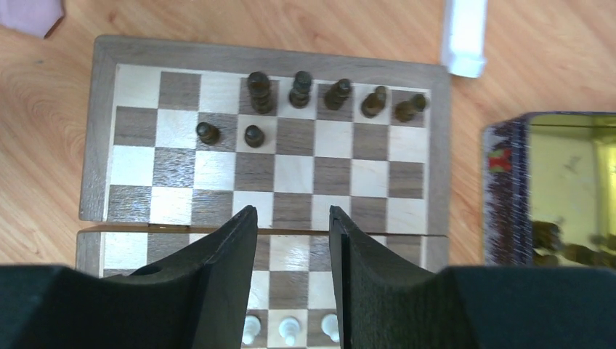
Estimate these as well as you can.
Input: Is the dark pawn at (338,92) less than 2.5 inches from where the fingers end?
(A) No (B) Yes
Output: A
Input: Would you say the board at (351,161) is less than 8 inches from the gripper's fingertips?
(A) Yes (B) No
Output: A
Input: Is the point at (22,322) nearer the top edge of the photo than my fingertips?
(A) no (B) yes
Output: A
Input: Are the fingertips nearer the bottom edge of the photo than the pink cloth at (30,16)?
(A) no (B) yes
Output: B
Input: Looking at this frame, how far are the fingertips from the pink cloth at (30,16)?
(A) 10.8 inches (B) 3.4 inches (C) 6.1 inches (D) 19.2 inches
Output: A
